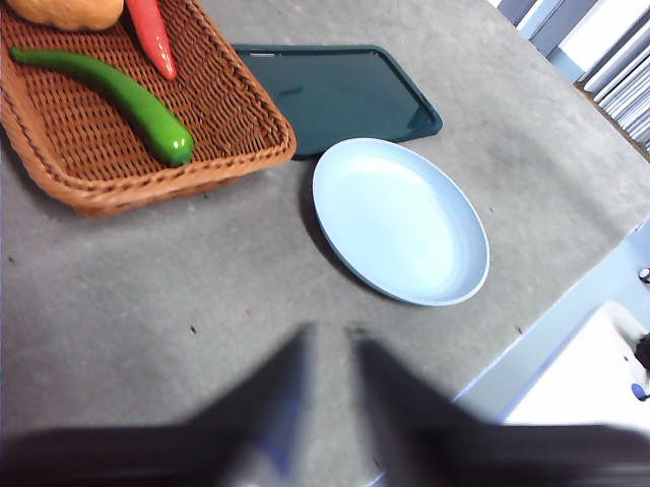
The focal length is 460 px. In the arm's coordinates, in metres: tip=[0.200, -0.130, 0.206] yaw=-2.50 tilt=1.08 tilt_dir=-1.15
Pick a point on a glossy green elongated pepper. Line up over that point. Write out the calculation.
Glossy green elongated pepper: pixel (112, 91)
Where the gripper would land: (207, 483)
Offset right in the image ≈ -0.127 m
Offset up in the image ≈ 0.262 m
Image right, in the arm's axes = (cos(yaw), sin(yaw)) = (cos(-2.50), sin(-2.50)) = (-0.801, -0.598)
Image up, in the arm's axes = (-sin(yaw), cos(yaw)) = (0.598, -0.801)
Move = offset right · image right + offset up · image up = -0.127 · (-0.801, -0.598) + 0.262 · (0.598, -0.801) = (0.258, -0.134) m
Goal = tip + move = (0.200, -0.130) + (0.258, -0.134) = (0.458, -0.264) m
Distance to move = √(0.258² + (-0.134)²) = 0.291 m
Lined up before the move (within 0.02 m)? 0.291 ≥ 0.02, so no
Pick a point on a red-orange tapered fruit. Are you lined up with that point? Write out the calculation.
Red-orange tapered fruit: pixel (152, 36)
Where the gripper would land: (207, 483)
Offset right in the image ≈ -0.116 m
Offset up in the image ≈ 0.344 m
Image right, in the arm's axes = (cos(yaw), sin(yaw)) = (cos(-2.50), sin(-2.50)) = (-0.801, -0.598)
Image up, in the arm's axes = (-sin(yaw), cos(yaw)) = (0.598, -0.801)
Move = offset right · image right + offset up · image up = -0.116 · (-0.801, -0.598) + 0.344 · (0.598, -0.801) = (0.299, -0.206) m
Goal = tip + move = (0.200, -0.130) + (0.299, -0.206) = (0.499, -0.336) m
Distance to move = √(0.299² + (-0.206)²) = 0.363 m
Lined up (within 0.02 m)? 0.363 ≥ 0.02, so no
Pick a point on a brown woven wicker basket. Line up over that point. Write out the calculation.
Brown woven wicker basket: pixel (239, 112)
Where the gripper would land: (207, 483)
Offset right in the image ≈ -0.030 m, after correcting for the viewing angle (in raw pixels, the point is right of the landing spot)
Offset up in the image ≈ 0.281 m
Image right, in the arm's axes = (cos(yaw), sin(yaw)) = (cos(-2.50), sin(-2.50)) = (-0.801, -0.598)
Image up, in the arm's axes = (-sin(yaw), cos(yaw)) = (0.598, -0.801)
Move = offset right · image right + offset up · image up = -0.030 · (-0.801, -0.598) + 0.281 · (0.598, -0.801) = (0.192, -0.207) m
Goal = tip + move = (0.200, -0.130) + (0.192, -0.207) = (0.392, -0.337) m
Distance to move = √(0.192² + (-0.207)²) = 0.282 m
Lined up before the move (within 0.02 m)? 0.282 ≥ 0.02, so no
